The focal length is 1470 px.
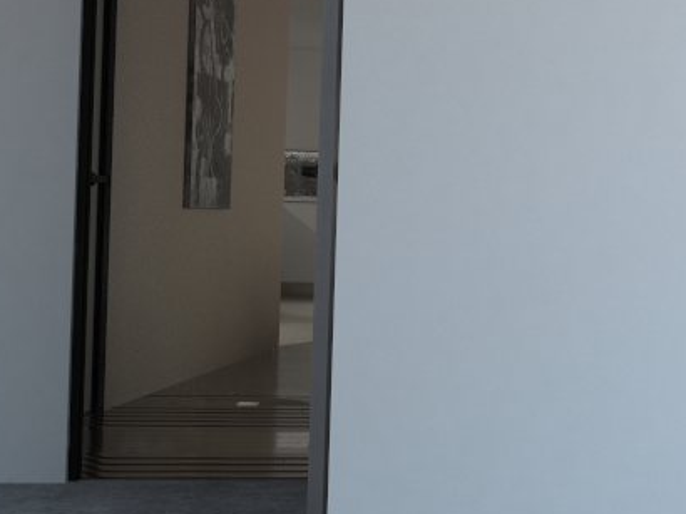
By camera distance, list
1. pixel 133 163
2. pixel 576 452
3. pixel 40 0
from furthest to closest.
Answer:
pixel 133 163, pixel 40 0, pixel 576 452

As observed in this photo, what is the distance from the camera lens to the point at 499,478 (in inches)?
128

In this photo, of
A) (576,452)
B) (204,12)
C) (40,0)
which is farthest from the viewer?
(204,12)

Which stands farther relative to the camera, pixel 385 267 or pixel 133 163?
pixel 133 163

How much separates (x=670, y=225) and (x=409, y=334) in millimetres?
620

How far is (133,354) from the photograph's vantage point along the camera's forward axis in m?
6.85

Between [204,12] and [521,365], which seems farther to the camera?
[204,12]

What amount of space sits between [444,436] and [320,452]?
0.72 m

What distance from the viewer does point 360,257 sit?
3285 millimetres

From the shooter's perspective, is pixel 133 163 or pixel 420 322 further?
pixel 133 163

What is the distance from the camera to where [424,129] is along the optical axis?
128 inches

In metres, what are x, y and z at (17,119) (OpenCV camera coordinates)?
(-0.97, -0.42, 4.79)

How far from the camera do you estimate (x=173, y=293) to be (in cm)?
739

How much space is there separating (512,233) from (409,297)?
266mm

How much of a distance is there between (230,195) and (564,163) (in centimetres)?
513

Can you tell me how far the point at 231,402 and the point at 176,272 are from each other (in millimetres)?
908

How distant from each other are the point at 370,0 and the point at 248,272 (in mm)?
5597

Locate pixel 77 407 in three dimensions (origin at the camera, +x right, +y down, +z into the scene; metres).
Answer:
(-0.80, 0.46, 4.84)

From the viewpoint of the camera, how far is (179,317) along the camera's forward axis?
7.51 meters

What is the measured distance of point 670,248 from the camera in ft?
10.4

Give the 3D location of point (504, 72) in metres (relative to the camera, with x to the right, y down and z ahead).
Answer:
(0.35, -0.40, 3.22)

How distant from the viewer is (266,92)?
9061 millimetres

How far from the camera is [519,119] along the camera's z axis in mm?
3215
